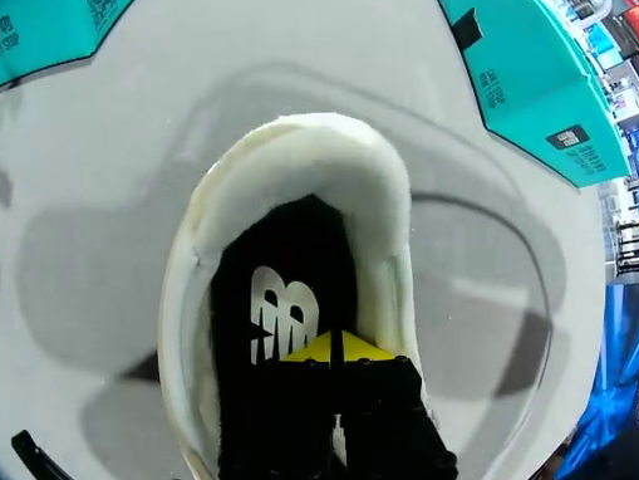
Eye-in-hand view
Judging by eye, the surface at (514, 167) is 0.25 m from the camera.
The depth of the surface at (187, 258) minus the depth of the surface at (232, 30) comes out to -0.09 m.
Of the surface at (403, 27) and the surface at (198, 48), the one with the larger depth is the surface at (403, 27).
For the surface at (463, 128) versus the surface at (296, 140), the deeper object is the surface at (463, 128).
